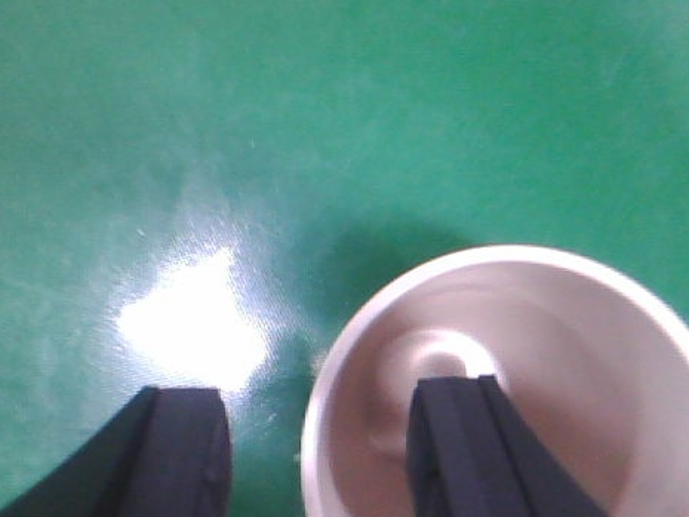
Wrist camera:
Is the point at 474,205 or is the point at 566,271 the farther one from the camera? The point at 474,205.
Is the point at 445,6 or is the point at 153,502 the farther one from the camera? The point at 445,6.
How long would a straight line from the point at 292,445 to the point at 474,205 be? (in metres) Roughly 0.099 meters.
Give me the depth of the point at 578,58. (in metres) Roughly 0.252 meters.
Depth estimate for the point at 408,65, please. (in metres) Roughly 0.251 meters.
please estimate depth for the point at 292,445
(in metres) Roughly 0.238 meters.
